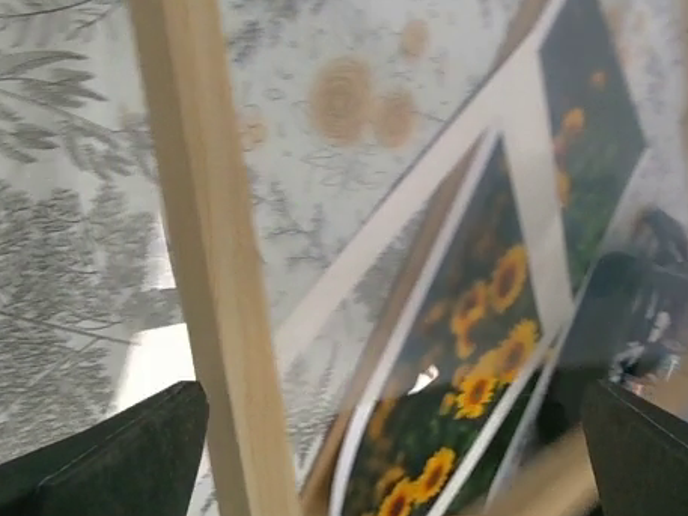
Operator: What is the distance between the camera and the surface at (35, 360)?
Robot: 22.9 centimetres
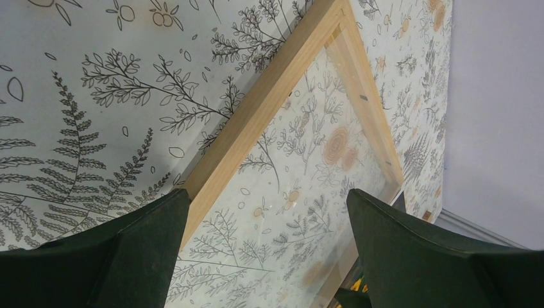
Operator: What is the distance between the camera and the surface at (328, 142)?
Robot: 25.5 centimetres
